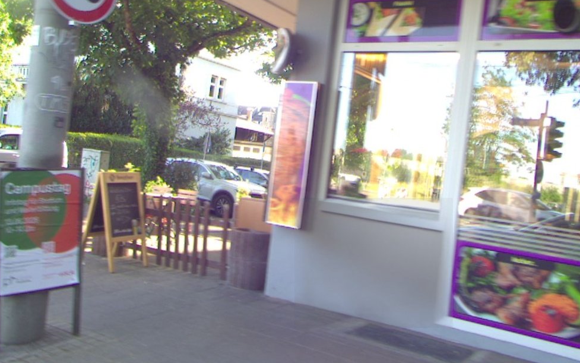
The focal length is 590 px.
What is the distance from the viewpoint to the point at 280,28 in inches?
234

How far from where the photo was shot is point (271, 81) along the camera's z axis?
2617cm

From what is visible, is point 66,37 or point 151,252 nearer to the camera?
point 66,37

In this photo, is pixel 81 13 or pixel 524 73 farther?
pixel 524 73

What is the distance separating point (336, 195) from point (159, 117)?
10008 millimetres

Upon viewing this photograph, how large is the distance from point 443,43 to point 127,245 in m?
4.63

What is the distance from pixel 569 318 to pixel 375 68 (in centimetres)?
378

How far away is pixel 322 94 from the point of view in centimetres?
584

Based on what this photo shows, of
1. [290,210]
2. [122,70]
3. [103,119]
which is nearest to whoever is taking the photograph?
[290,210]

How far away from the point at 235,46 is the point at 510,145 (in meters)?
9.43

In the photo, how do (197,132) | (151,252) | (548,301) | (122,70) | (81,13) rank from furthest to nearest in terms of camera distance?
(197,132) > (122,70) > (151,252) > (548,301) > (81,13)

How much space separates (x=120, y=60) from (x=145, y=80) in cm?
74

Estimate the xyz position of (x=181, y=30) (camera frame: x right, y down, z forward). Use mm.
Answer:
(-2807, -3788, 15114)

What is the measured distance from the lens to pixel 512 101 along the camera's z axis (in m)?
8.46

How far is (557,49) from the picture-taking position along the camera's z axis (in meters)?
4.85

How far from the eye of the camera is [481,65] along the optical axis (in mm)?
5238

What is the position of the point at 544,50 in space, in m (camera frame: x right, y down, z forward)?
(2.10, -1.04, 4.88)

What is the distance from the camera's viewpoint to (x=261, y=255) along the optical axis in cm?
637

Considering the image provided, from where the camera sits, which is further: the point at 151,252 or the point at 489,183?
the point at 489,183

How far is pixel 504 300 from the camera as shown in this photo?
4.97 meters

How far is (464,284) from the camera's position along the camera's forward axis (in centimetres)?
511

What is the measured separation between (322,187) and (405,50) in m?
1.52

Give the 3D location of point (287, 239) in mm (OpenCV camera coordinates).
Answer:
(-27, 566, 6009)
